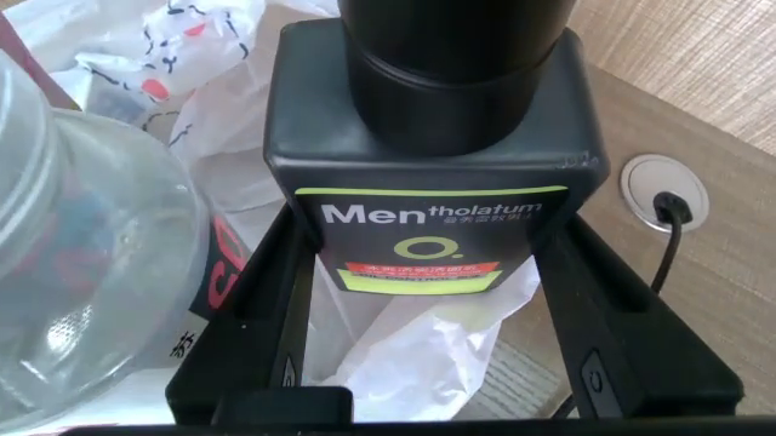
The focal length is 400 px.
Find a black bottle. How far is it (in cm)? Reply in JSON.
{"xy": [434, 155], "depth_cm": 7.1}
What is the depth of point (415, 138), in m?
0.066
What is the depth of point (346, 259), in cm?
11.5
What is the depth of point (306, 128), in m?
0.073
